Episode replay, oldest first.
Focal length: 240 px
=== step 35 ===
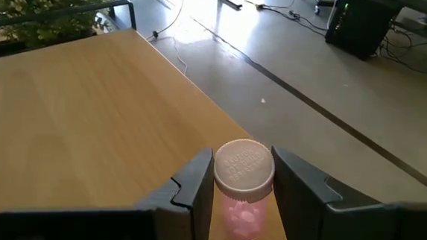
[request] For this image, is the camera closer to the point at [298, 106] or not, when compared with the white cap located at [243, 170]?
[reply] No
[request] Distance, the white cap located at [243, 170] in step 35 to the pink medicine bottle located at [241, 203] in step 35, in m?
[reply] 0.014 meters
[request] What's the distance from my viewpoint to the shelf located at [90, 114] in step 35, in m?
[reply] 0.194 meters
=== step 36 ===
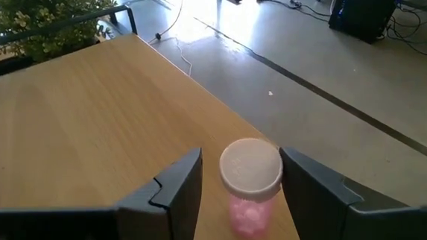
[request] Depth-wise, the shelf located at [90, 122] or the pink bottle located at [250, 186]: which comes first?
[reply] The pink bottle
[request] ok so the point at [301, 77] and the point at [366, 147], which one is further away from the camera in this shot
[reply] The point at [301, 77]
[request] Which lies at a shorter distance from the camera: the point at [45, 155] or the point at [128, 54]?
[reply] The point at [45, 155]
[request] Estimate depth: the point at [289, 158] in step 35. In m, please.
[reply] 0.090 meters
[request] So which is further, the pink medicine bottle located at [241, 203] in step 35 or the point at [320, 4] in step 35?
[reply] The point at [320, 4] in step 35
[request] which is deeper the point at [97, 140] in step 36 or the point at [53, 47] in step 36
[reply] The point at [53, 47] in step 36
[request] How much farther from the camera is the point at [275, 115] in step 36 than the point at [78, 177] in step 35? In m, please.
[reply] 1.380 meters
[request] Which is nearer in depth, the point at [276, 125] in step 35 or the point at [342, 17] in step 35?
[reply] The point at [276, 125] in step 35
